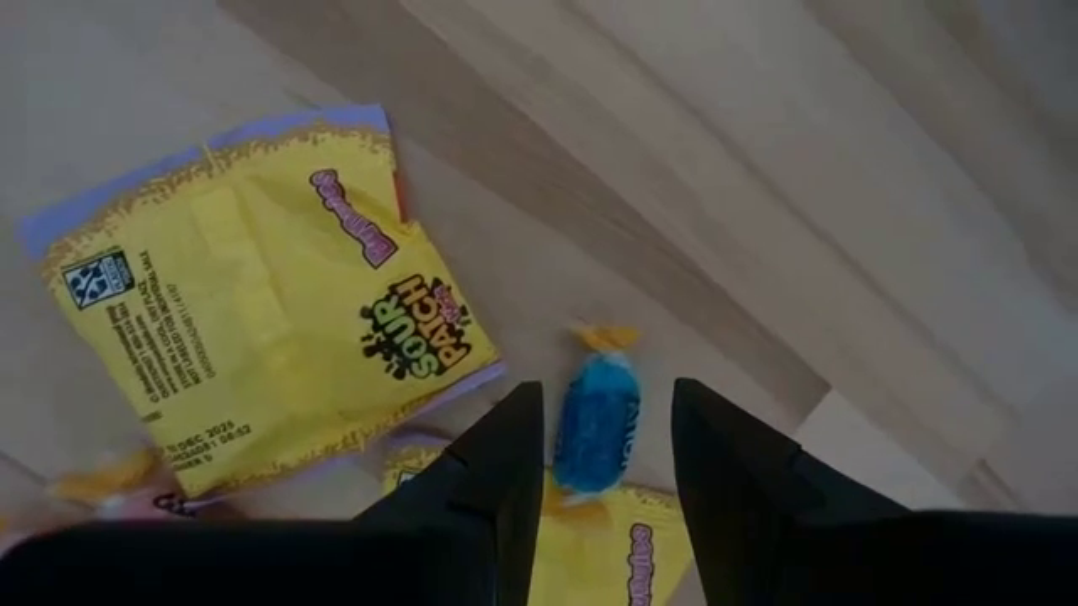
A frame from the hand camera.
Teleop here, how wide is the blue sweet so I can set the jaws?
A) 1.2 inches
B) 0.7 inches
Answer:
B)
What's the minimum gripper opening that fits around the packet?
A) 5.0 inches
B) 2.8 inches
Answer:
B)
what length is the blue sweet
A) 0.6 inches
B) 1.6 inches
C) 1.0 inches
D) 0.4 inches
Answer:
B)
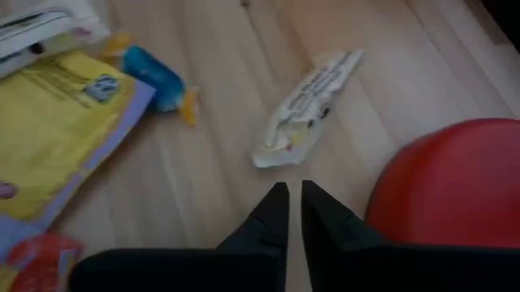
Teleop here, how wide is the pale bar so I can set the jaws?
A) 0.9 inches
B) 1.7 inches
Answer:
A)
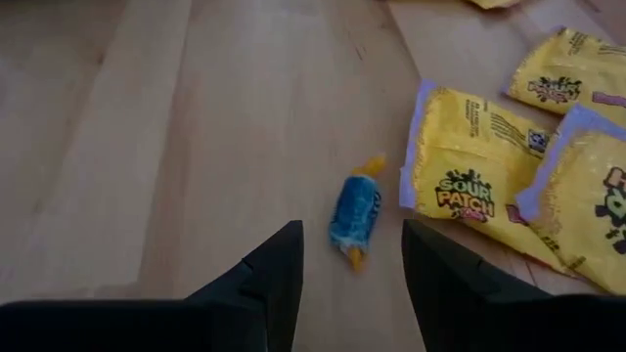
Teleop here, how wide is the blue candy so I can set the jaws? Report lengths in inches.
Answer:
0.7 inches
